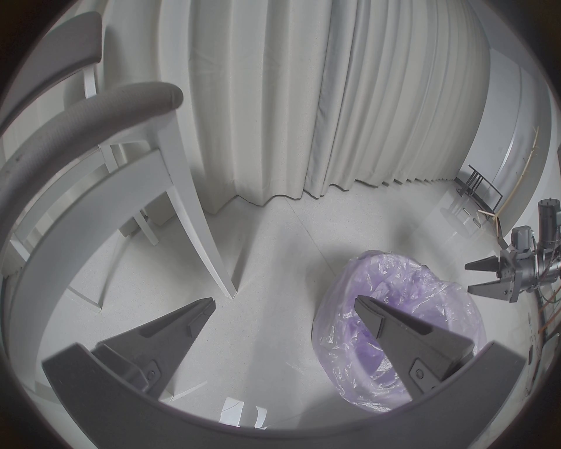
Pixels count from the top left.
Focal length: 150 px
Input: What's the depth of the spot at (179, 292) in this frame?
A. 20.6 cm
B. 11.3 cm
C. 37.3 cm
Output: C
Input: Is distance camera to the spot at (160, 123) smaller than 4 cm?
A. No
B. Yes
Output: A
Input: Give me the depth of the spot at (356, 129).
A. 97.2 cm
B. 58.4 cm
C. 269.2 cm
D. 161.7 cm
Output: B
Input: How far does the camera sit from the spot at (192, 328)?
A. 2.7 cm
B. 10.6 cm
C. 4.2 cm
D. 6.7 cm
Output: D
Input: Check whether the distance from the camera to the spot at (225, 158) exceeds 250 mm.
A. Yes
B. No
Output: A
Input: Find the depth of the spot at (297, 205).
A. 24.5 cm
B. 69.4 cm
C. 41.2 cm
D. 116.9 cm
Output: B
